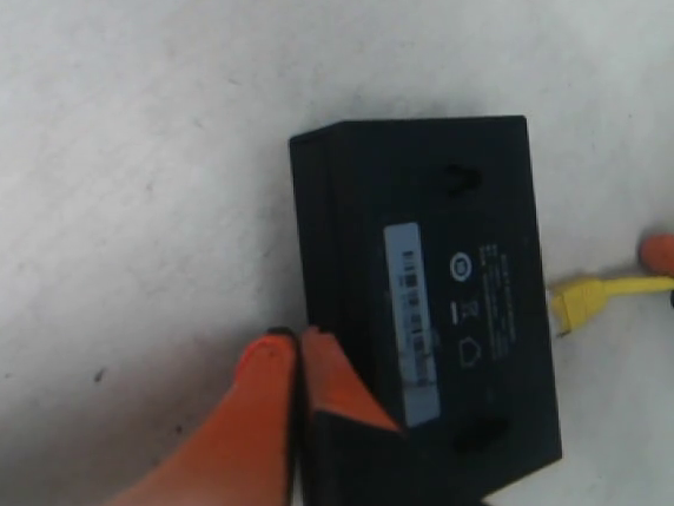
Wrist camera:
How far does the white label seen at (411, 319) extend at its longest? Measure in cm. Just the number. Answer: 4.1
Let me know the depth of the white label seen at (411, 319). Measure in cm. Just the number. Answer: 11.9
